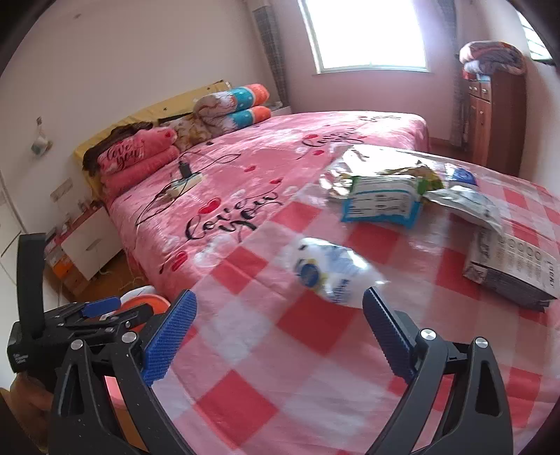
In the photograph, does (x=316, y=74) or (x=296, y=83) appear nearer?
(x=316, y=74)

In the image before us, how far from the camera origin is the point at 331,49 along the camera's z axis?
1.976 metres

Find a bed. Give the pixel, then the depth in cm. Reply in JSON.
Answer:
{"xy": [280, 157], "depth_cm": 83.0}

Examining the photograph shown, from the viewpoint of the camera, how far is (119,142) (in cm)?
111.6

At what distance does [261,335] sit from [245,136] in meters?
1.422

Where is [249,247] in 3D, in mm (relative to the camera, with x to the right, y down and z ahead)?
(-41, 20, 273)

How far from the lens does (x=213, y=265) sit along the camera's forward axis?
0.400 m

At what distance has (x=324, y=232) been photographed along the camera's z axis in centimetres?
26.3

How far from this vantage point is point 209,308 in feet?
0.700

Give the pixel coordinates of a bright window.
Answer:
(364, 31)

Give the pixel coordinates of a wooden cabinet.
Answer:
(496, 116)

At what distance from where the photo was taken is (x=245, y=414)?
0.399 feet

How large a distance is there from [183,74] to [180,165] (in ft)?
5.891

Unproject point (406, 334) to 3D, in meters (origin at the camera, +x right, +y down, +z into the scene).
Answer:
(0.050, 0.041, 0.069)

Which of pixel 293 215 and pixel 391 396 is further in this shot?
pixel 293 215

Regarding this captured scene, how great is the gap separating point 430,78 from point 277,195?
2.405 m

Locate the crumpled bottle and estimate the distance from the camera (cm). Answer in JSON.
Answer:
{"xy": [333, 271], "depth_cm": 18.5}

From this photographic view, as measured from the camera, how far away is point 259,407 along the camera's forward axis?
12.5cm

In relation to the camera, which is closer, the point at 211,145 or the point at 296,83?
the point at 211,145

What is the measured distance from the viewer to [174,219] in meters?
0.627

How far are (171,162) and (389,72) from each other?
244.3 cm
